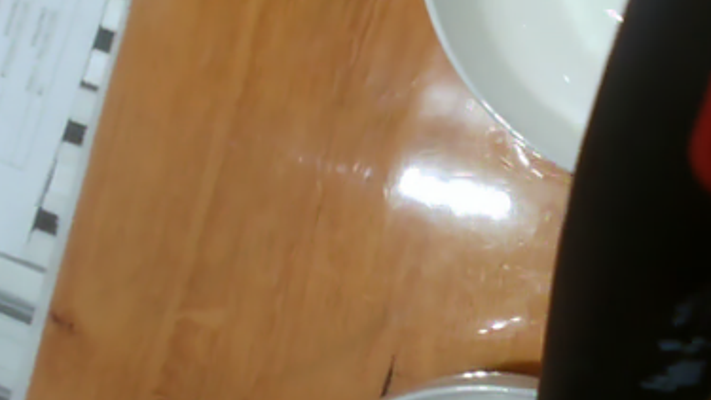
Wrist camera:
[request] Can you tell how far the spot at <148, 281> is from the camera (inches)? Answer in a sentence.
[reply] Its depth is about 15.9 inches.
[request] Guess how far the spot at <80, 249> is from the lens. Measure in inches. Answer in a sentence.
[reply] It's 16.3 inches away.
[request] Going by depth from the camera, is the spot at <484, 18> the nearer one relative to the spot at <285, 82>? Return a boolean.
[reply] true
